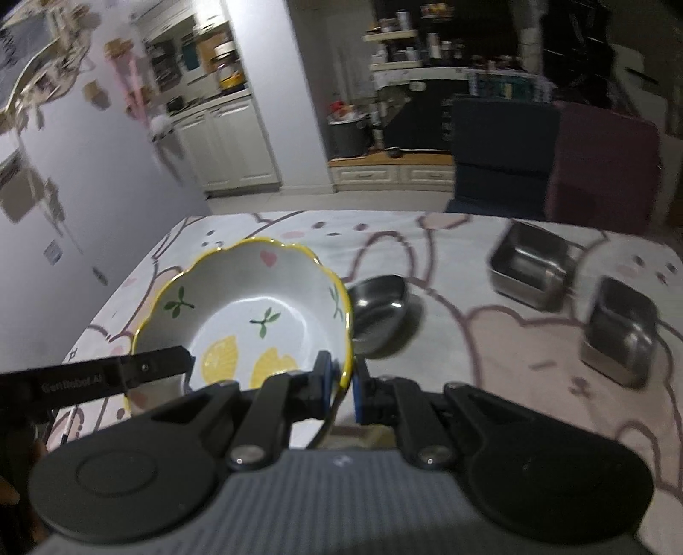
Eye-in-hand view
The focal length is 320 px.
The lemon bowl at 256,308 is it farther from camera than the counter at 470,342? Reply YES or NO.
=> NO
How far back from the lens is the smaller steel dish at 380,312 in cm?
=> 42.0
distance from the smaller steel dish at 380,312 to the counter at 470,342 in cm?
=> 12.5
